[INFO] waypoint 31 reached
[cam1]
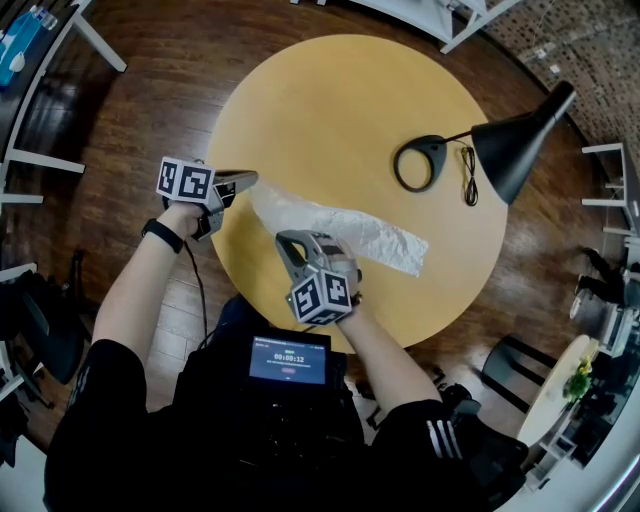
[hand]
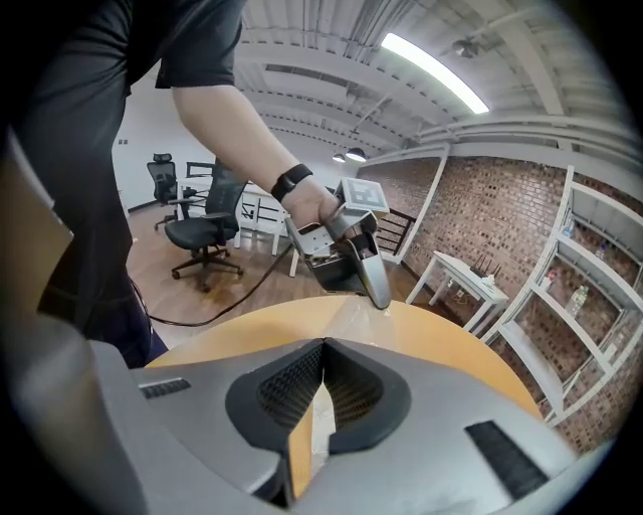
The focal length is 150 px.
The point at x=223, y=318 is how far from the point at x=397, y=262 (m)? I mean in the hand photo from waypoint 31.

3.11 meters

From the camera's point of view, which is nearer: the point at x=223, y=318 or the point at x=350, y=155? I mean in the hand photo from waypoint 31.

the point at x=223, y=318

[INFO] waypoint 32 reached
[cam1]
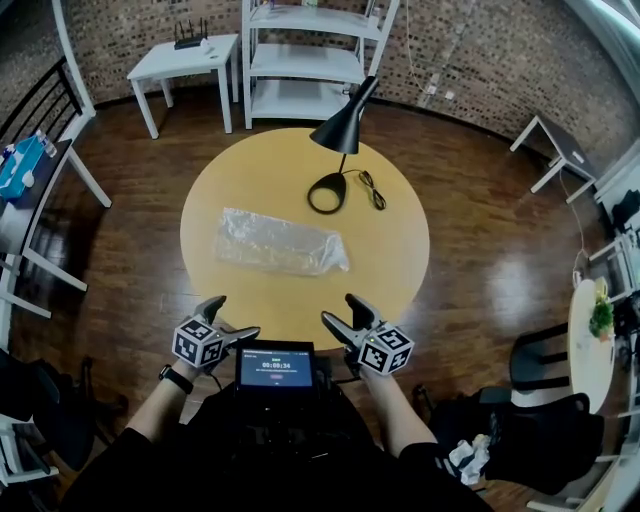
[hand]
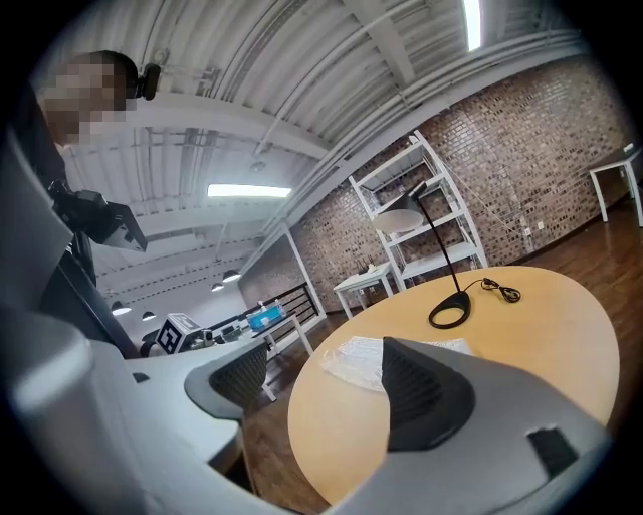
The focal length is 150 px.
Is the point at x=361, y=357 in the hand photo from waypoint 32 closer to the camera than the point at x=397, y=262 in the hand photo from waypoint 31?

yes

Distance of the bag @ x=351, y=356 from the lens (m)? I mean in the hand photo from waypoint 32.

0.49 meters

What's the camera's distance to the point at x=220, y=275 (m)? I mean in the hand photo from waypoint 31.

1.30 meters

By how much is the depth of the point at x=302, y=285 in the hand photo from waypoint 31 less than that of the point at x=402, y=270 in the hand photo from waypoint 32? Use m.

0.71 meters

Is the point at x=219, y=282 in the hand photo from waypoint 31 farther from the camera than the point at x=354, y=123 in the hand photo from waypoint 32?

no

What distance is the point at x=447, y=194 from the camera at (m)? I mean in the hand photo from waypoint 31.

2.06 meters

